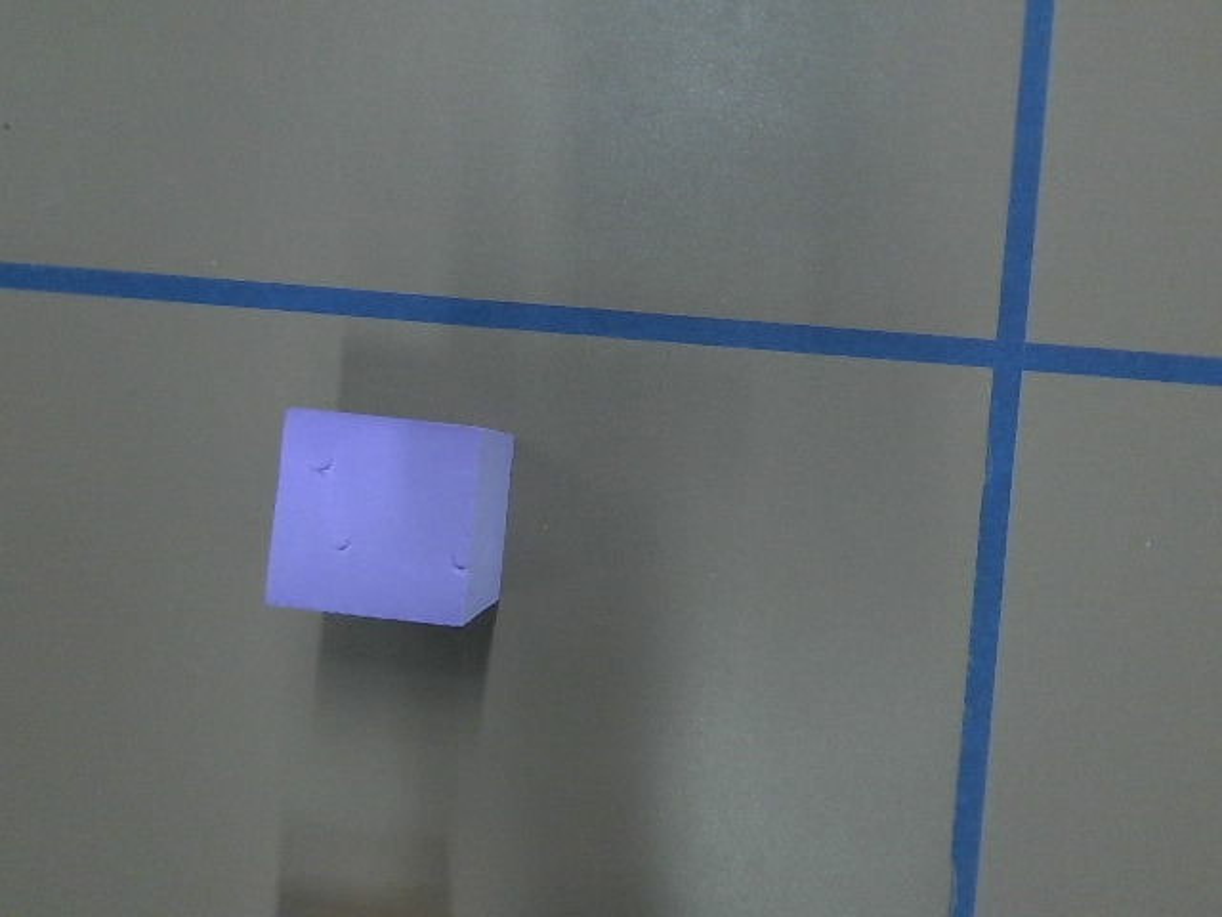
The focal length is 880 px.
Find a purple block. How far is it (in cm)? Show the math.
Location: (388, 530)
Edge pixels: (275, 505), (502, 531)
Span in pixels = sqrt((502 - 275)^2 + (531 - 505)^2) = 228 px
Real span: about 7.4 cm
Distance from the camera = focal length * real span / span in pixels = 880 * 7.4 / 228 = 28.6 cm
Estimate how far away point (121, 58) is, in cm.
33.3
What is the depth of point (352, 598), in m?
0.264
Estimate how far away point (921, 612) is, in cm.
31.4
